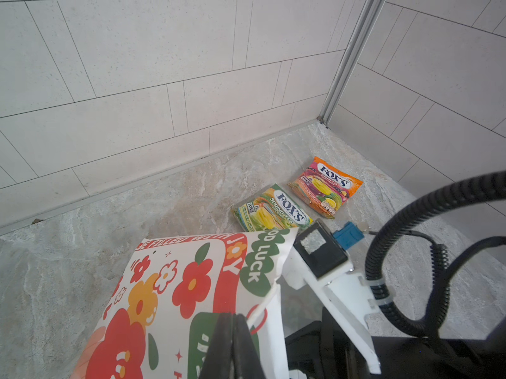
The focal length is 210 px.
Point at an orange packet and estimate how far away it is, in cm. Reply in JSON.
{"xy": [325, 187], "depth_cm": 51.3}
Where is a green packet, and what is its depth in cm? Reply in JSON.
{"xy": [272, 212], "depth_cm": 46.5}
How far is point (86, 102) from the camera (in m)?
0.39
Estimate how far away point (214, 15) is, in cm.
40.3
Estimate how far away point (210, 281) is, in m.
0.13
